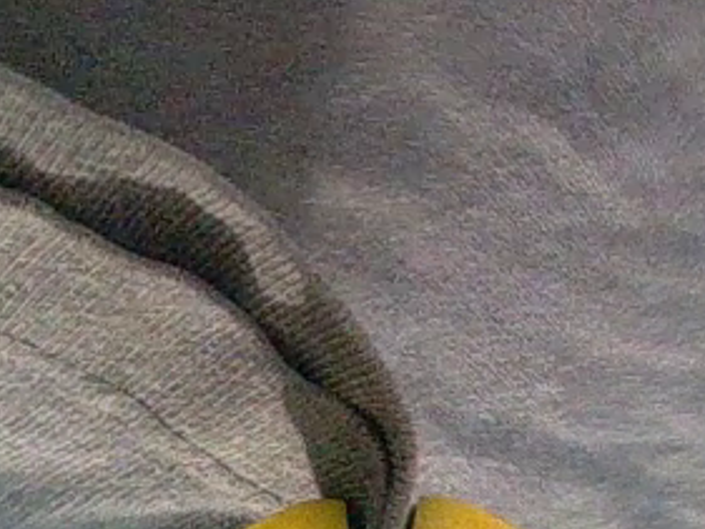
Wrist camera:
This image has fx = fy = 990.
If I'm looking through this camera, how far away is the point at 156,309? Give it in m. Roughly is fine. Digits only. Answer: 0.11
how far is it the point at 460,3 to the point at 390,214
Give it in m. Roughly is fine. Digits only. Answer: 0.03
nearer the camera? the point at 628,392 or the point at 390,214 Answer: point at 390,214
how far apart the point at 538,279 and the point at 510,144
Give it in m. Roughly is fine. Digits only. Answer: 0.03
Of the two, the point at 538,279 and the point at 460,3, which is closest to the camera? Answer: point at 460,3
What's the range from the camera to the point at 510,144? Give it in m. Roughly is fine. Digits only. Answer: 0.15
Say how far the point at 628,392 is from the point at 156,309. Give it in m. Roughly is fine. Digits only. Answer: 0.11
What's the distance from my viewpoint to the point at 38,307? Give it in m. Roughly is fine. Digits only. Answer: 0.11
